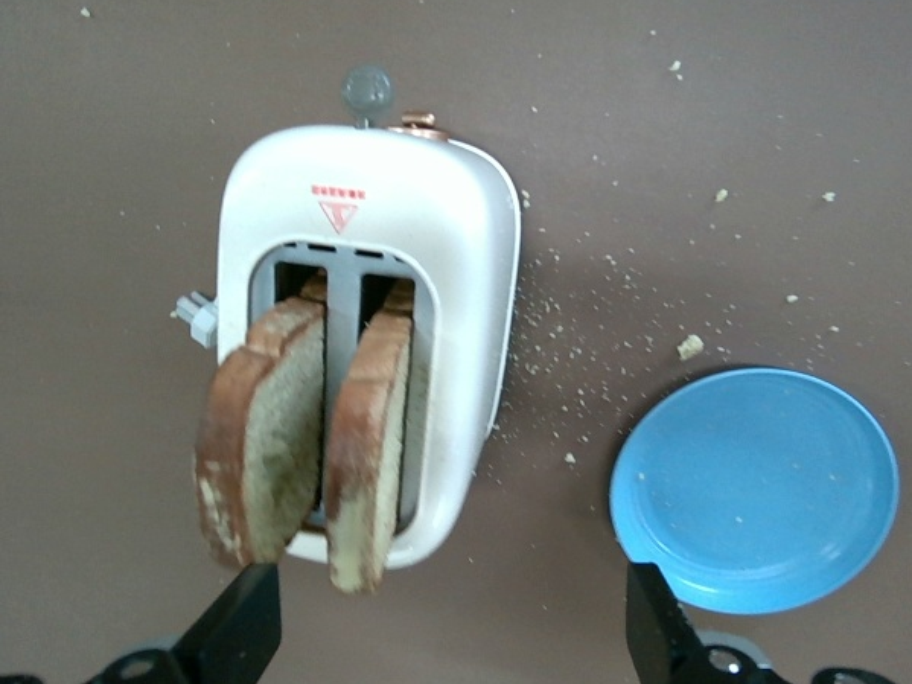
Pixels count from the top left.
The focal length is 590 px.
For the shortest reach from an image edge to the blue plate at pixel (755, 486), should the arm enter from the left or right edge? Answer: right
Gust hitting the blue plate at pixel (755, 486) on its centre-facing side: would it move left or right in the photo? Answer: right
